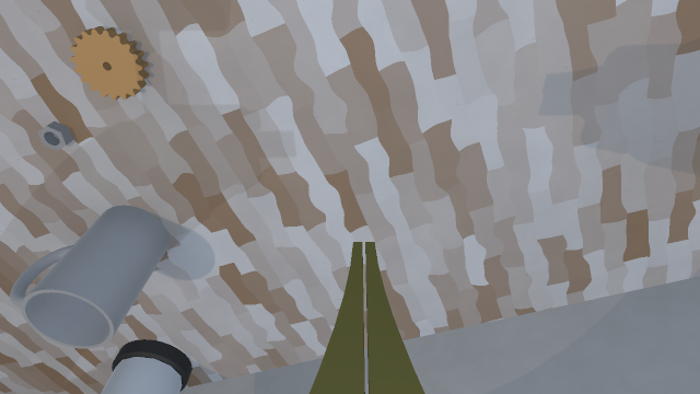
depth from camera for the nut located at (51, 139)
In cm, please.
33.5cm

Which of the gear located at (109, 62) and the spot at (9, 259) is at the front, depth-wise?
The gear located at (109, 62)

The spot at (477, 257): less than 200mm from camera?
No

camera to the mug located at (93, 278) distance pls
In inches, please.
12.0in

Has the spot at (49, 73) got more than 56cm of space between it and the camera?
No

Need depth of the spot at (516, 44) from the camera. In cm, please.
28.8cm

